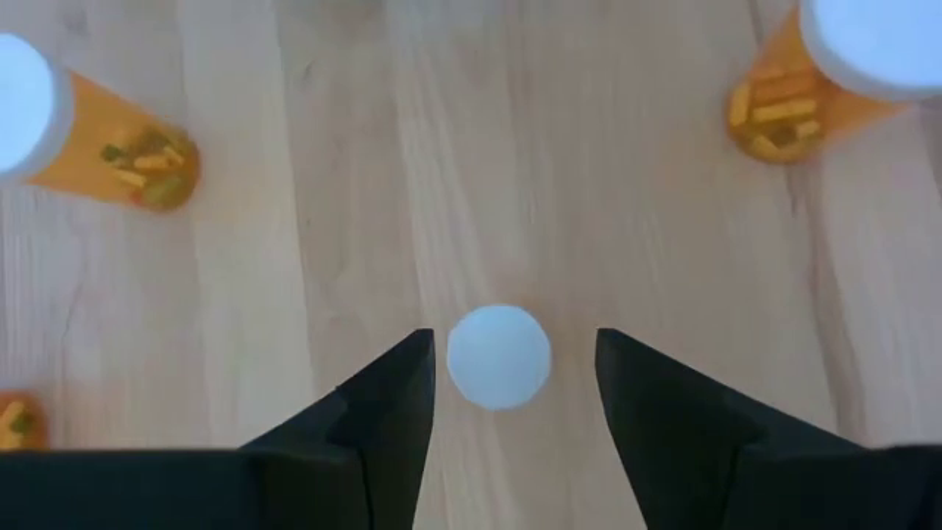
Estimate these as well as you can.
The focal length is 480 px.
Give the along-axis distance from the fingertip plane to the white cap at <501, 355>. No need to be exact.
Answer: 1 cm
